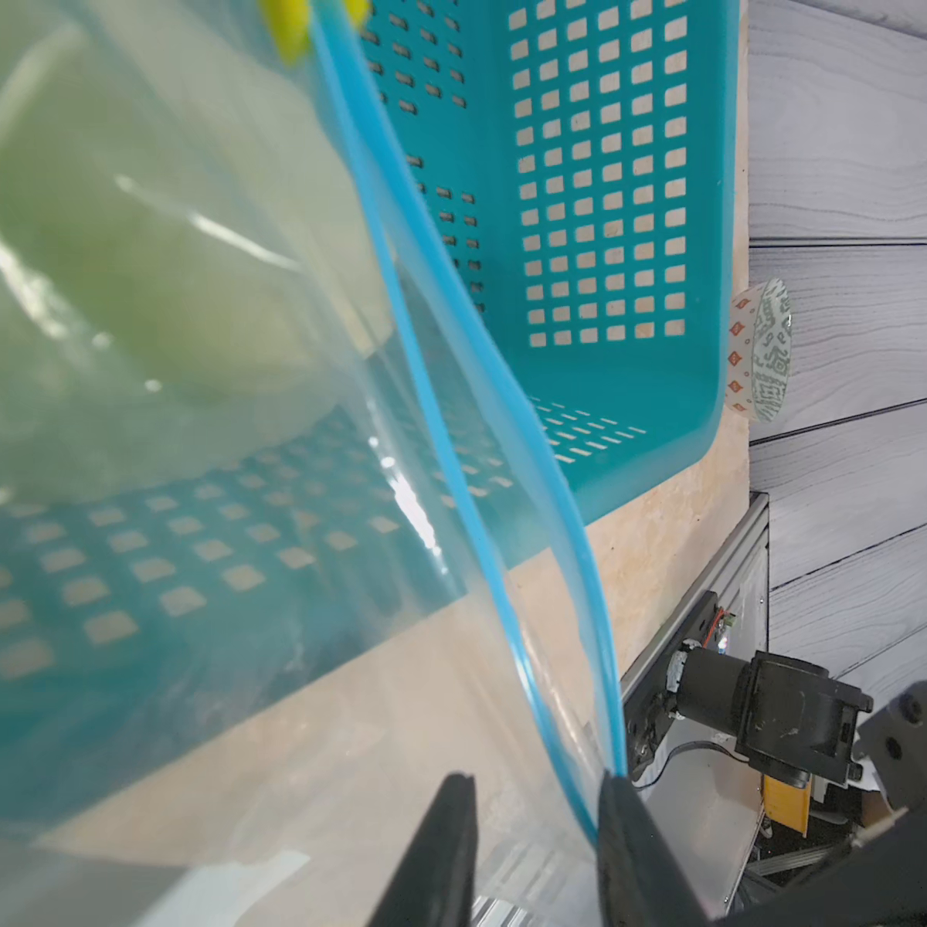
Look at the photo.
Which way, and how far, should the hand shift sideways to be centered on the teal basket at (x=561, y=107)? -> right 1.8 cm
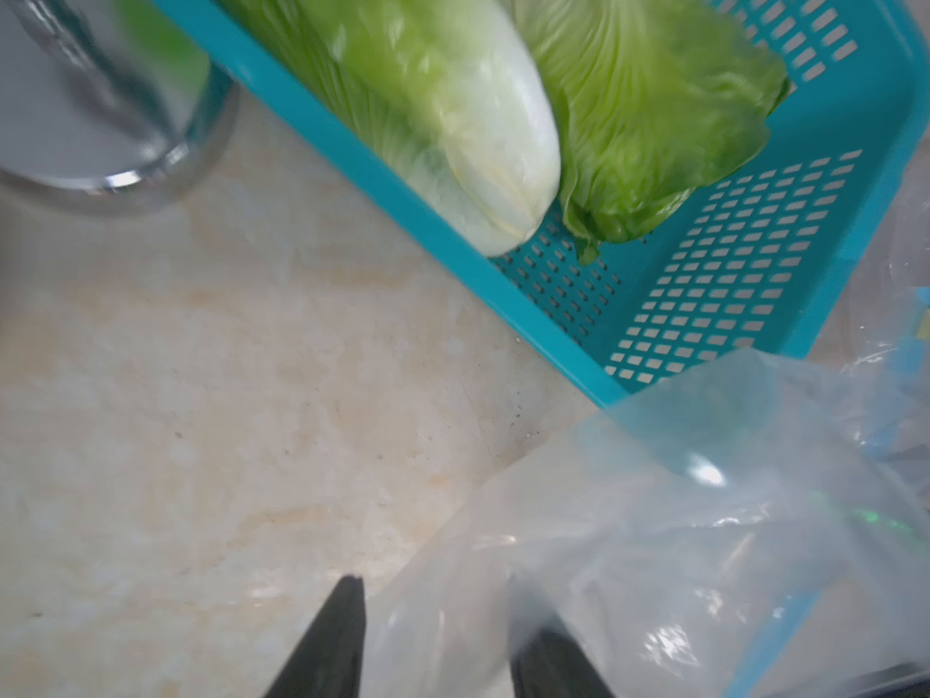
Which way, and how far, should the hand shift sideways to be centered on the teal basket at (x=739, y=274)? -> right 19.3 cm
